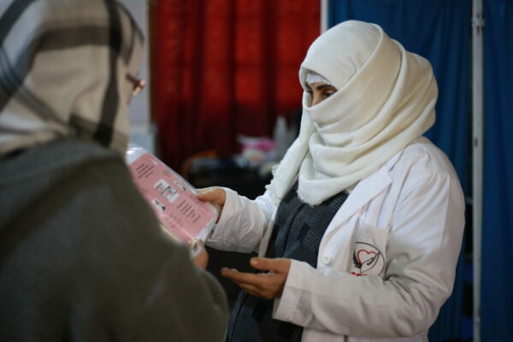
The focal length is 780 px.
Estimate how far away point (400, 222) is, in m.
1.712
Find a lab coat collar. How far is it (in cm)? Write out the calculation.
Location: (364, 192)
Edge pixels: (326, 233), (402, 151)
Span in the image = √((402 − 326)² + (233 − 151)²) = 112 px
Physical span ≈ 25.5 cm
Depth = focal length × physical span / span in the image = 780 × 25.5 / 112 = 177.6 cm
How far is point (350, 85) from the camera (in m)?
1.825
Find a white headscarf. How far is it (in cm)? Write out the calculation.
Location: (356, 111)
Edge pixels: (301, 198), (398, 43)
Span in the image = √((398 − 301)² + (198 − 43)²) = 183 px
Physical span ≈ 43.5 cm
Depth = focal length × physical span / span in the image = 780 × 43.5 / 183 = 185.4 cm
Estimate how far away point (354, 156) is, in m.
1.840
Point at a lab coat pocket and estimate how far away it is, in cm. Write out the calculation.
Location: (369, 250)
Edge pixels: (367, 274), (371, 226)
Span in the image = √((371 − 367)² + (274 − 226)²) = 48 px
Physical span ≈ 10.8 cm
Depth = focal length × physical span / span in the image = 780 × 10.8 / 48 = 175.5 cm
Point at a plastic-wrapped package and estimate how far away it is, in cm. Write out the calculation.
Location: (170, 197)
Edge pixels: (127, 149), (205, 238)
Span in the image = √((205 − 127)² + (238 − 149)²) = 118 px
Physical span ≈ 26.1 cm
Depth = focal length × physical span / span in the image = 780 × 26.1 / 118 = 172.5 cm
